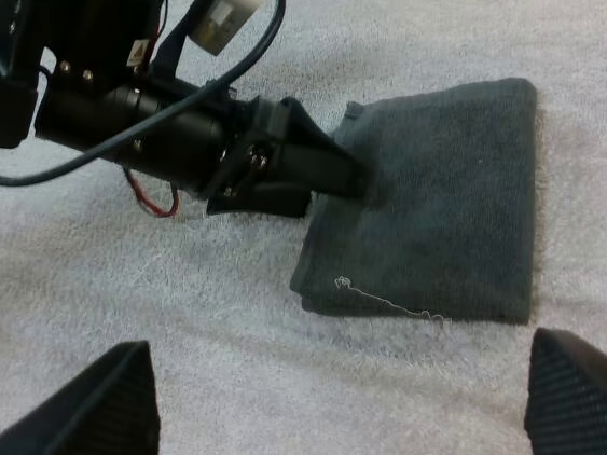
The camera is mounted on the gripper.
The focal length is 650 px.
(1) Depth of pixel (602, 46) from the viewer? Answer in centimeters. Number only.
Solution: 43.3
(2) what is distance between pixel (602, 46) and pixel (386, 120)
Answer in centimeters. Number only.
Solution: 14.5
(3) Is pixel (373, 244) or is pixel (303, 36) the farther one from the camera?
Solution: pixel (303, 36)
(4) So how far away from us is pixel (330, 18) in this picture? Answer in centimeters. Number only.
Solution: 52.8
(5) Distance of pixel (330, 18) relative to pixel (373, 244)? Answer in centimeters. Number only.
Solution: 20.2
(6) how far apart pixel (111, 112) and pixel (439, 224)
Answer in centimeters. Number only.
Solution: 21.2
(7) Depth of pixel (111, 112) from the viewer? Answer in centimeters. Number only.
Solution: 33.5
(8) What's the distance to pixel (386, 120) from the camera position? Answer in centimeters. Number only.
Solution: 46.9
